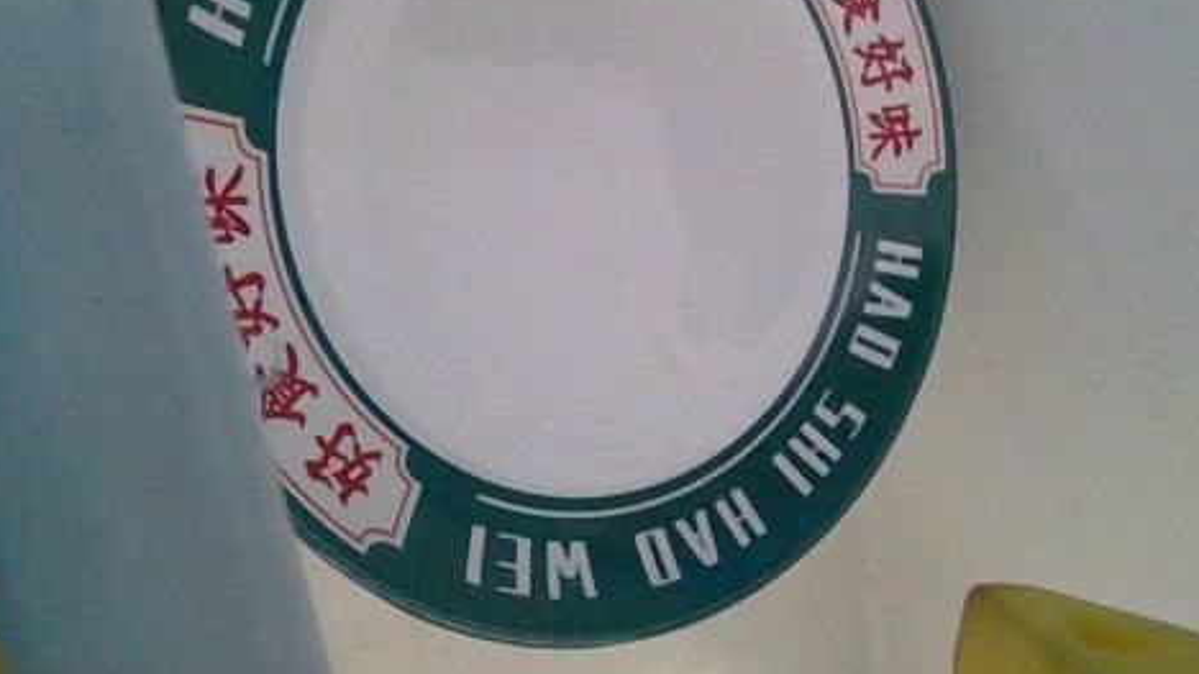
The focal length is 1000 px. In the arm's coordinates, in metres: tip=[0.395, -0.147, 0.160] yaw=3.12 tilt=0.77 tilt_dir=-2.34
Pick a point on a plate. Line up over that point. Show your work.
Plate: at (552, 42)
Spot straight below the gripper: (319, 497)
Gap right in the image ≈ 0.048 m
Gap up in the image ≈ 0.088 m
Image right, in the arm's axes = (cos(yaw), sin(yaw)) = (cos(3.12), sin(3.12)) = (-1.000, 0.022)
Image up, in the arm's axes = (-sin(yaw), cos(yaw)) = (-0.022, -1.000)
Move = gap right × image right + gap up × image up = 0.048 × (-1.000, 0.022) + 0.088 × (-0.022, -1.000) = (-0.050, -0.087) m
Goal = tip + move = (0.395, -0.147) + (-0.050, -0.087) = (0.345, -0.234) m
Length of the move = √((-0.050)² + (-0.087)²) = 0.100 m
Already lined up (within 0.02 m)? 0.100 ≥ 0.02, so no
